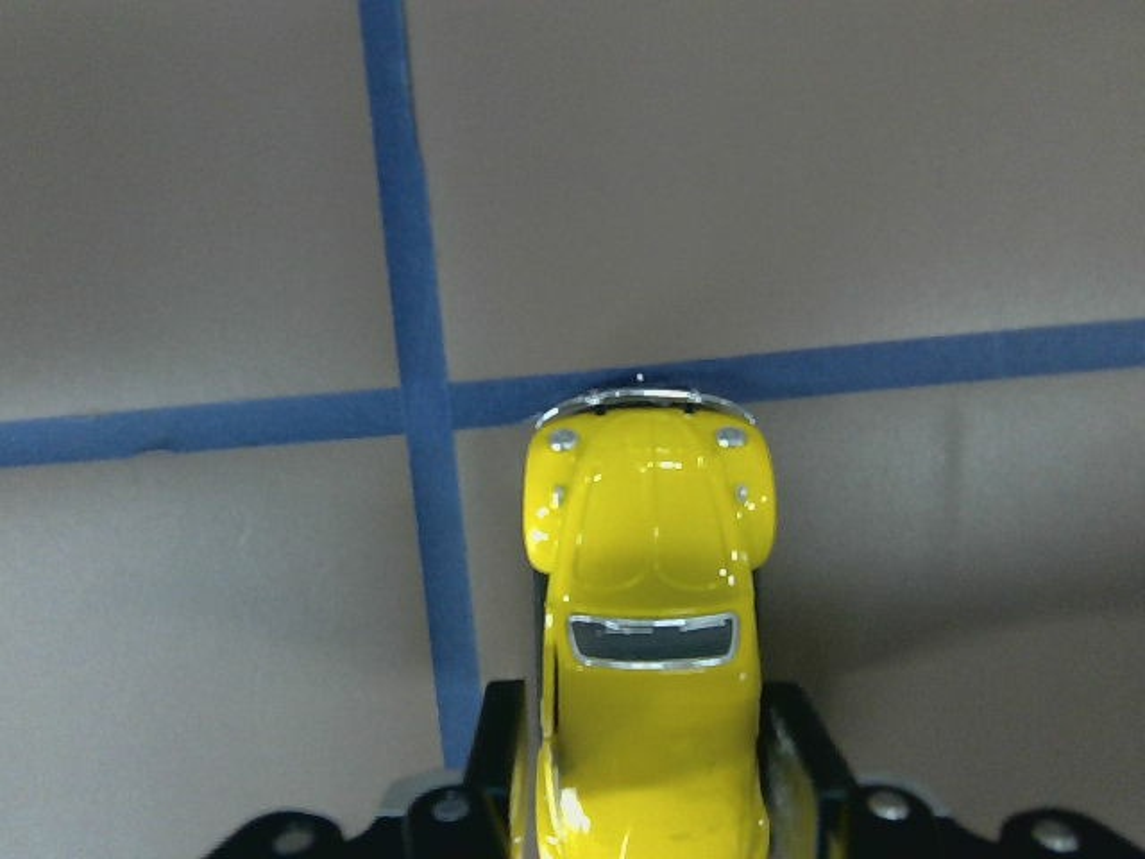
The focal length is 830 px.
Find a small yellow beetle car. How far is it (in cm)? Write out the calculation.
Position in the image: (650, 484)
Edges: (544, 623), (755, 623)
Span in the image = 755 - 544 = 211 px
Real span: about 3.6 cm
Depth = focal length * real span / span in the image = 830 * 3.6 / 211 = 14.2 cm
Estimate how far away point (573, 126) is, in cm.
16.8
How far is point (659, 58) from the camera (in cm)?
16.6
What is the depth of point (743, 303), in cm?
17.2
